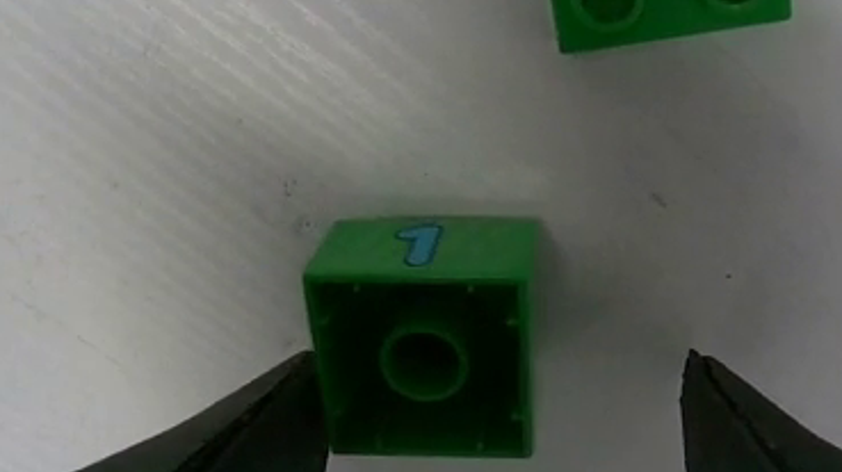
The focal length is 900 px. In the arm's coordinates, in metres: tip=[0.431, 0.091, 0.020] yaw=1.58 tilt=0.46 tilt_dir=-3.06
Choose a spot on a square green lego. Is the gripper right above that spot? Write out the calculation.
Square green lego: pixel (418, 304)
Spot straight below the gripper: (506, 372)
Error right in the picture ~ -0.012 m
Error up in the picture ~ 0.018 m
Picture right, in the arm's axes = (cos(yaw), sin(yaw)) = (cos(1.58), sin(1.58)) = (-0.009, 1.000)
Picture up, in the arm's axes = (-sin(yaw), cos(yaw)) = (-1.000, -0.009)
Move = error right * picture right + error up * picture up = -0.012 * (-0.009, 1.000) + 0.018 * (-1.000, -0.009) = (-0.018, -0.012) m
Target = tip + move = (0.431, 0.091) + (-0.018, -0.012) = (0.413, 0.079) m
Distance to move = sqrt((-0.018)**2 + (-0.012)**2) = 0.022 m
Lined up (within 0.02 m)? 0.022 >= 0.02, so no
